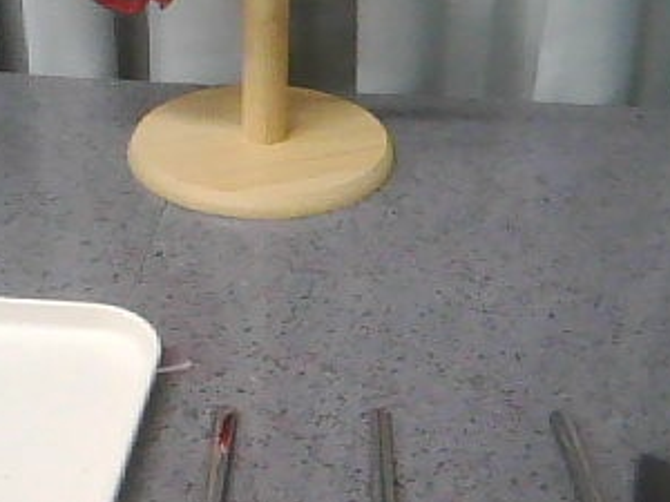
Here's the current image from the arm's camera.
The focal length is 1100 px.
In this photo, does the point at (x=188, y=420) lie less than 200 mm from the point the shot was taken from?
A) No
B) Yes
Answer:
A
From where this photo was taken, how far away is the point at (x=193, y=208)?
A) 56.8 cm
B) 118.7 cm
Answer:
A
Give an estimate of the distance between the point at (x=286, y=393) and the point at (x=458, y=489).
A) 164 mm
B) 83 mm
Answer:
B
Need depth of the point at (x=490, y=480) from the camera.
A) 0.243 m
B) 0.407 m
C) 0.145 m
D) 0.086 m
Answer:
B
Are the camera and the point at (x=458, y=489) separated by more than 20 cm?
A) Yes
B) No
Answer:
A
